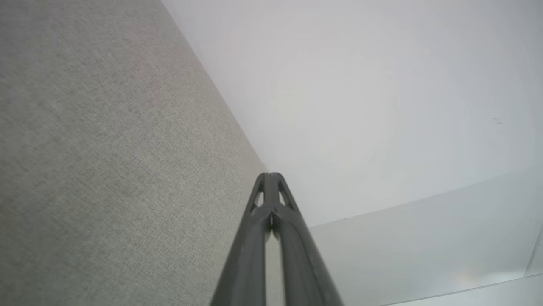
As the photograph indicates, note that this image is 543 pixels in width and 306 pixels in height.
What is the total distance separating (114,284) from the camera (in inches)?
5.62

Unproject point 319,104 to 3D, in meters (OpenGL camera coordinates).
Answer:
(0.147, 0.126, -0.610)

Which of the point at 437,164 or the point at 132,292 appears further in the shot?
the point at 437,164

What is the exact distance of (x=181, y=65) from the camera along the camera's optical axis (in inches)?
12.63

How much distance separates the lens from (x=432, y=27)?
43.3 cm

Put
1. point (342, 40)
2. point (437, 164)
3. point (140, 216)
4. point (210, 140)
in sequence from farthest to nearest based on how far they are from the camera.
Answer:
point (437, 164)
point (342, 40)
point (210, 140)
point (140, 216)

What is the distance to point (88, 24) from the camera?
19.3cm

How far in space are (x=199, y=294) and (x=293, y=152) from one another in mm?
548

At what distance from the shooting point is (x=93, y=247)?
139mm

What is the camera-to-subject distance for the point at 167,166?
0.22m

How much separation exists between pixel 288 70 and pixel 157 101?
0.41 metres

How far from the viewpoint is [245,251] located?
2.44 inches

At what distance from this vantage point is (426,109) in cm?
55.4

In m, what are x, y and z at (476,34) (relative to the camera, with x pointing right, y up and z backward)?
(0.459, 0.250, -0.424)

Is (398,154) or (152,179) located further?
(398,154)

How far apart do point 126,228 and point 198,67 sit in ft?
0.99

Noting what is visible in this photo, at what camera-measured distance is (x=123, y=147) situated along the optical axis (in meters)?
0.18

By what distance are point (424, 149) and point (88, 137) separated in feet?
2.58

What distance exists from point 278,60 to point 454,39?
0.41 m

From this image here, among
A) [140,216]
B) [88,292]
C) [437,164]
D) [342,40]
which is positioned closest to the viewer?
[88,292]

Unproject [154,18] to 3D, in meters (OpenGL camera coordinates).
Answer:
(-0.175, 0.196, -0.308)

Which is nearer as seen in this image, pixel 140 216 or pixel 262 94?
pixel 140 216
